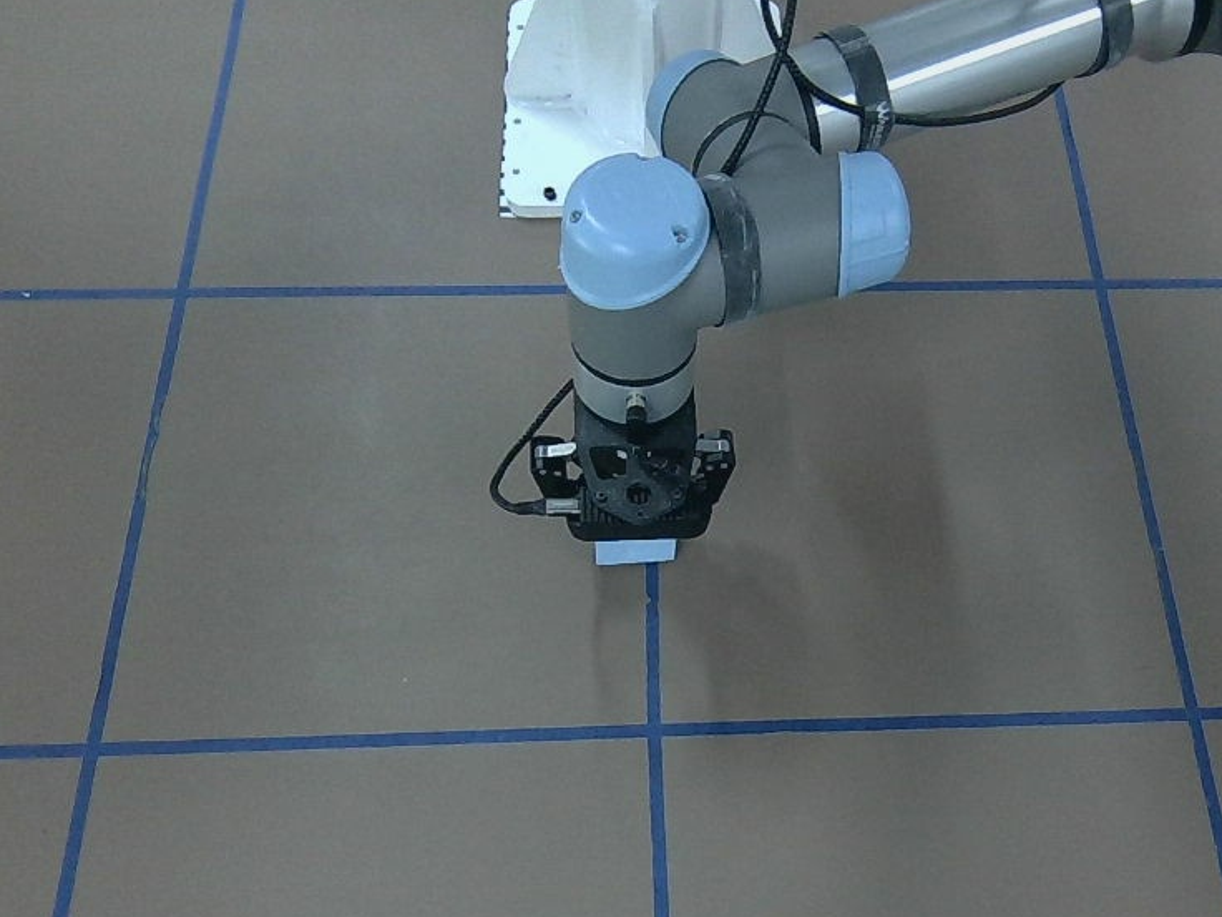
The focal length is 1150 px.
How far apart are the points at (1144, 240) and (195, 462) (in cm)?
84.3
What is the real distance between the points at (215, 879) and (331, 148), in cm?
65.4
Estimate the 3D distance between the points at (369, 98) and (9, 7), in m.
0.364
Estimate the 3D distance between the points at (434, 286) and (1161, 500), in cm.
63.6
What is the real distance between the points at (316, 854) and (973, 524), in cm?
54.9
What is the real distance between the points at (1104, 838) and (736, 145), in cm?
52.9
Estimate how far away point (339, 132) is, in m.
1.053
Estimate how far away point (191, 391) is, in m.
0.927
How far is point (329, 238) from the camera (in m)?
1.005
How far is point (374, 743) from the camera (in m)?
0.818
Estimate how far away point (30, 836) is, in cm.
78.2
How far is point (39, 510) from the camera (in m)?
0.883
